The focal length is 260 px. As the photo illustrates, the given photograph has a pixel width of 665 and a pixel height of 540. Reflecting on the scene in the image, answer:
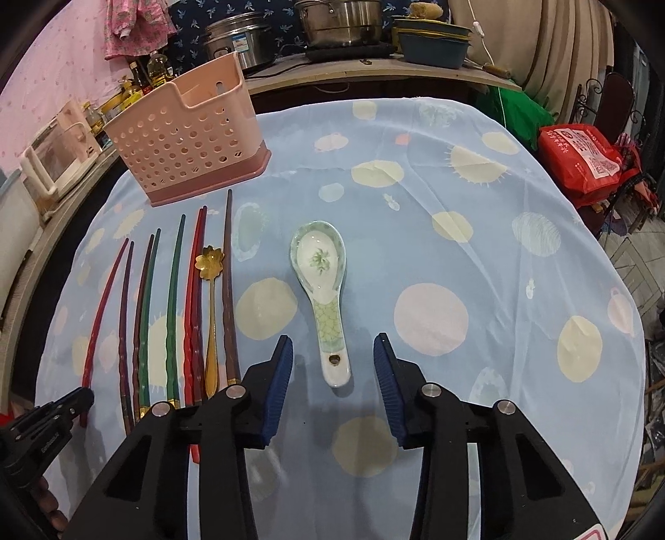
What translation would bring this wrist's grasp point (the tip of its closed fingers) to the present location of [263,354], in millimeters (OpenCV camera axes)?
(-46, 10, 23)

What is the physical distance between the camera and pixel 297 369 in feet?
0.472

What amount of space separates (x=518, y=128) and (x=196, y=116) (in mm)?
884

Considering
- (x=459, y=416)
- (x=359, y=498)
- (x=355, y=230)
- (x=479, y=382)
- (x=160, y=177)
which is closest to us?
(x=459, y=416)

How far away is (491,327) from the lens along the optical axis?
0.136m

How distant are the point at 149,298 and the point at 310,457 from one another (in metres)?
0.195

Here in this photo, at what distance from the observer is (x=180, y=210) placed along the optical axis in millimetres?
263

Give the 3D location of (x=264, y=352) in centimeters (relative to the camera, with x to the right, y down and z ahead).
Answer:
(-4.4, 4.6, 15.3)

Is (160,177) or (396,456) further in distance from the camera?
(160,177)

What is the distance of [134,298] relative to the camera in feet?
0.651

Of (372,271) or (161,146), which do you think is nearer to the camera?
(372,271)

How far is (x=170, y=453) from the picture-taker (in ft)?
0.157

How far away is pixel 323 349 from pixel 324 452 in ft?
0.193

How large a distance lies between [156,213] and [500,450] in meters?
0.386

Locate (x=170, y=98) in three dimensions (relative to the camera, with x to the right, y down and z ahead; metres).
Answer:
(-0.162, -0.179, 0.168)

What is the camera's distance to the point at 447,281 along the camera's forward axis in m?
0.158

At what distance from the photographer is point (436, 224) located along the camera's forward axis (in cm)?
18.6

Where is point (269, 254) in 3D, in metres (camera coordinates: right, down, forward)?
(-0.050, -0.020, 0.197)

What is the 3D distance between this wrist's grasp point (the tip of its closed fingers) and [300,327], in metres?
0.037

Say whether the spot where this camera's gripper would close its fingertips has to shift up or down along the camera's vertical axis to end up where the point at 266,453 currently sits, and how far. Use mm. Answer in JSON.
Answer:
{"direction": "down", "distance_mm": 62}

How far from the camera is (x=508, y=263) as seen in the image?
156 mm

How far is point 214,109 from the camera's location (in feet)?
0.635

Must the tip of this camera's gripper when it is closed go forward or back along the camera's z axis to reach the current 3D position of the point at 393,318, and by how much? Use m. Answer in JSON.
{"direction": "forward", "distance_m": 0.023}

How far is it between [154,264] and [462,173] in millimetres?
322

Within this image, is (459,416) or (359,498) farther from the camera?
(359,498)

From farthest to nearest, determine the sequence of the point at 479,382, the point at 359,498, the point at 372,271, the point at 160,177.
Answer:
the point at 160,177
the point at 372,271
the point at 479,382
the point at 359,498

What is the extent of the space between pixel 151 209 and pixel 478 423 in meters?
0.400
